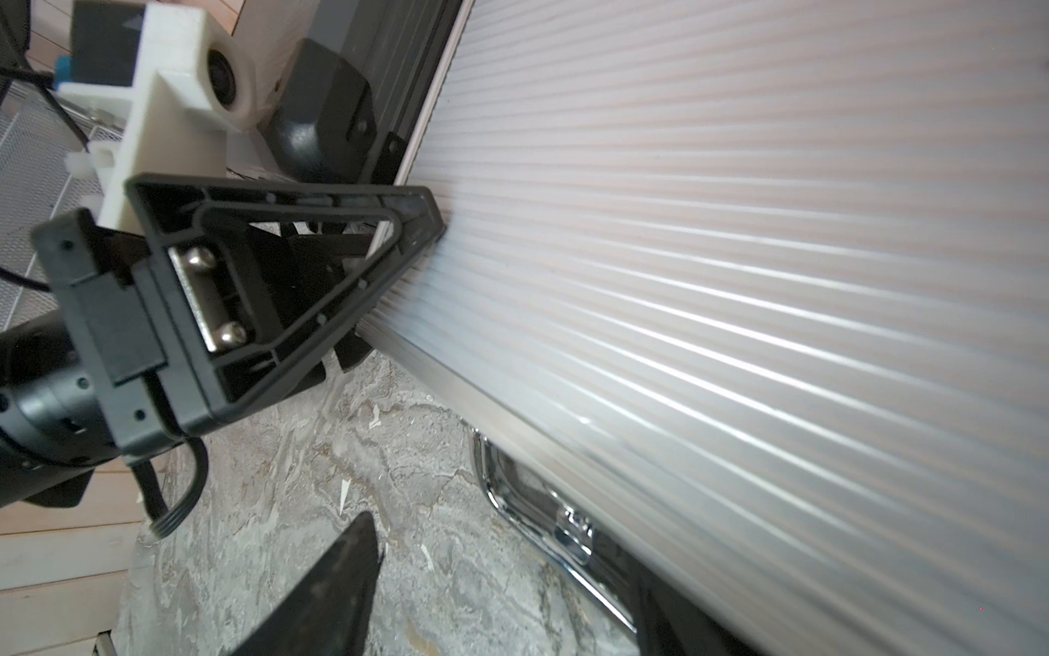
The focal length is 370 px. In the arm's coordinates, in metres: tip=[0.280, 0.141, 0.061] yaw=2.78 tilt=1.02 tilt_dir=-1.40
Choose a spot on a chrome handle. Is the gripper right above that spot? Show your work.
Chrome handle: at (528, 514)
Going straight down, the gripper lands at: (507, 534)
Offset right in the image ≈ -0.029 m (measured in the arm's xy plane; from this camera angle, the point appears right of the landing spot)
Offset up in the image ≈ 0.000 m
Image right, in the arm's axes = (cos(yaw), sin(yaw)) = (cos(2.78), sin(2.78)) = (-0.935, 0.354)
Image up, in the arm's axes = (-sin(yaw), cos(yaw)) = (-0.354, -0.935)
Move = offset right × image right + offset up × image up = -0.029 × (-0.935, 0.354) + 0.000 × (-0.354, -0.935) = (0.027, -0.010) m
Goal = tip + move = (0.280, 0.141) + (0.027, -0.010) = (0.307, 0.131) m
Distance to move = √(0.027² + (-0.010)²) = 0.029 m
Lined up (within 0.02 m)? 0.029 ≥ 0.02, so no
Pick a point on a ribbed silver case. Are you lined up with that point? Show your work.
Ribbed silver case: at (738, 228)
Going straight down, the gripper lands at: (507, 534)
Offset right in the image ≈ 0.065 m
Offset up in the image ≈ 0.055 m
Image right, in the arm's axes = (cos(yaw), sin(yaw)) = (cos(2.78), sin(2.78)) = (-0.935, 0.354)
Image up, in the arm's axes = (-sin(yaw), cos(yaw)) = (-0.354, -0.935)
Move = offset right × image right + offset up × image up = 0.065 × (-0.935, 0.354) + 0.055 × (-0.354, -0.935) = (-0.080, -0.028) m
Goal = tip + move = (0.280, 0.141) + (-0.080, -0.028) = (0.200, 0.113) m
Distance to move = √((-0.080)² + (-0.028)²) = 0.085 m
Lined up (within 0.02 m)? 0.085 ≥ 0.02, so no
